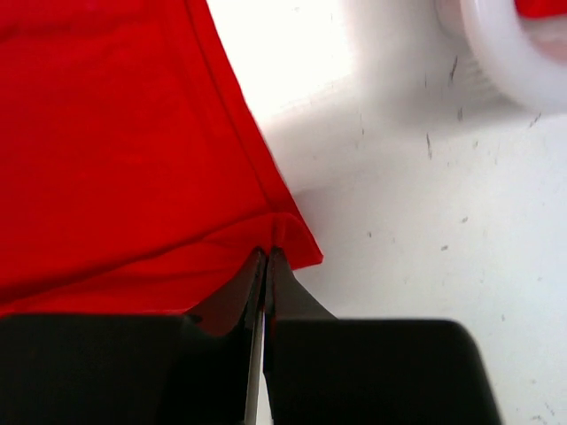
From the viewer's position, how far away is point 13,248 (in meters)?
0.222

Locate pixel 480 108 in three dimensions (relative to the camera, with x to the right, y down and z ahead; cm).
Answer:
(11.7, -6.5, 20.4)

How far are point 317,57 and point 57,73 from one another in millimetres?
148

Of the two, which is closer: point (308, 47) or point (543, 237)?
point (308, 47)

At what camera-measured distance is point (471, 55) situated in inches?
7.67

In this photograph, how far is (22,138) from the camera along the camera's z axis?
205 millimetres

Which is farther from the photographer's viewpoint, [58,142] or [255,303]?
[58,142]

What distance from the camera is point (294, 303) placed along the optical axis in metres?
0.086

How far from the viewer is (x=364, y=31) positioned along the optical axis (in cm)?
19.1

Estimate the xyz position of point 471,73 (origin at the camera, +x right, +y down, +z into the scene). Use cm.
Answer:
(10.8, -8.3, 19.8)

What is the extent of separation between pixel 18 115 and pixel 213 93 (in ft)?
0.381

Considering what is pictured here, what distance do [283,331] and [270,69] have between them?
189mm

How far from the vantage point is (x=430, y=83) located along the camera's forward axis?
7.84 inches

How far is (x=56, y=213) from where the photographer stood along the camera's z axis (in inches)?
8.56

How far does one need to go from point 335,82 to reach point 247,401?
0.576 feet

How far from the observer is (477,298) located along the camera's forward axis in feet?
0.794

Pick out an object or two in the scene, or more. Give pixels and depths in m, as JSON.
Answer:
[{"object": "t-shirt", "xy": [114, 150], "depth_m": 0.209}]

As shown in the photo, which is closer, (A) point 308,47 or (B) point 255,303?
(B) point 255,303
